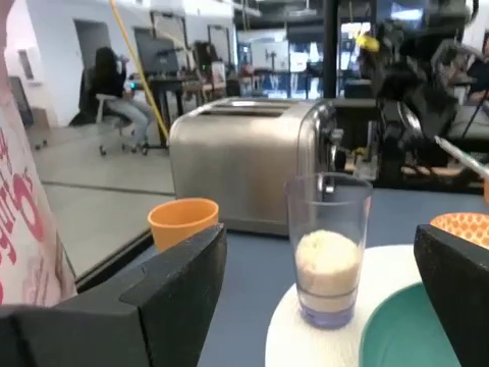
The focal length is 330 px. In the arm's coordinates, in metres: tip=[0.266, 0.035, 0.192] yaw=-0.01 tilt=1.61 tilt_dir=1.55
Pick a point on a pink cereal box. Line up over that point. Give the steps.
Pink cereal box: pixel (2, 174)
Going straight down, the gripper lands: below the image
Offset right in the image ≈ -0.167 m
Offset up in the image ≈ 0.070 m
Image right, in the arm's axes = (cos(yaw), sin(yaw)) = (cos(-0.01), sin(-0.01)) = (1.000, -0.010)
Image up, in the arm's axes = (-sin(yaw), cos(yaw)) = (0.010, 1.000)
Move = offset right × image right + offset up × image up = -0.167 × (1.000, -0.010) + 0.070 × (0.010, 1.000) = (-0.166, 0.072) m
Target = tip + move = (0.266, 0.035) + (-0.166, 0.072) = (0.100, 0.107) m
Distance to move = √((-0.166)² + 0.072²) = 0.181 m
Lined up to begin with (within 0.02 m)? 0.181 ≥ 0.02, so no
